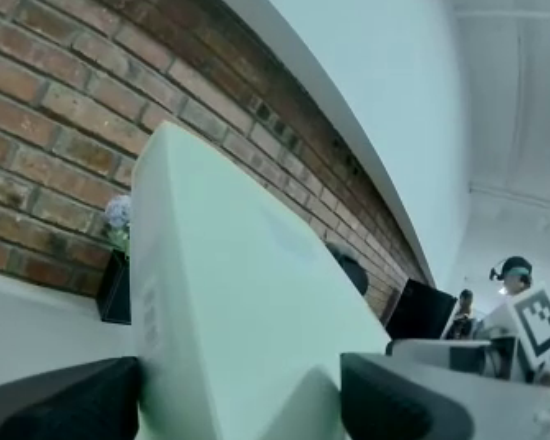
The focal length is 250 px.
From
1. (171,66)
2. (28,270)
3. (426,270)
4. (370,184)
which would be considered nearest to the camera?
(28,270)

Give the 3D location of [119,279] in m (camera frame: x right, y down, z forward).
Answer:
(-0.264, 0.103, 0.362)

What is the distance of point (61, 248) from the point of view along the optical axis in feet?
1.147

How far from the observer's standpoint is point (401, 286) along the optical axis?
195.5 cm

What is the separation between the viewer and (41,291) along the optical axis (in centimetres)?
31.7

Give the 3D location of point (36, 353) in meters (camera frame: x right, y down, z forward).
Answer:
(-0.310, 0.180, 0.210)

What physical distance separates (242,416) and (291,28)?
0.582 meters

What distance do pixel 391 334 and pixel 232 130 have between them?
1.702m

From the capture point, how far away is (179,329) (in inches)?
3.16

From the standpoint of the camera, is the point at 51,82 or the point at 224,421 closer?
the point at 224,421

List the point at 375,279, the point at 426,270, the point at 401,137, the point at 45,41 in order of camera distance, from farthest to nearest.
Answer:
the point at 426,270 > the point at 375,279 > the point at 401,137 > the point at 45,41

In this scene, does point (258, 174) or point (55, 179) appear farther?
point (258, 174)

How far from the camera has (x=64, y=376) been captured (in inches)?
2.13

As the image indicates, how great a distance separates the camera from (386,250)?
1.452 metres

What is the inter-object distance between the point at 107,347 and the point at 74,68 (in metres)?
0.479

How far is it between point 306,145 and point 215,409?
752 mm

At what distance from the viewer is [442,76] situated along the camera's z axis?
117.6 centimetres

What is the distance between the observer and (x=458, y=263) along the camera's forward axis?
12.272 ft

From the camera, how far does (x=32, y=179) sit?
0.294m

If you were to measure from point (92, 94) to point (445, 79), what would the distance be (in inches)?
67.15

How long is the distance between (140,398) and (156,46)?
1.802ft

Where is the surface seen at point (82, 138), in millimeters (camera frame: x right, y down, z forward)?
(-330, -149, 343)

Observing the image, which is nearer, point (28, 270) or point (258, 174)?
point (28, 270)
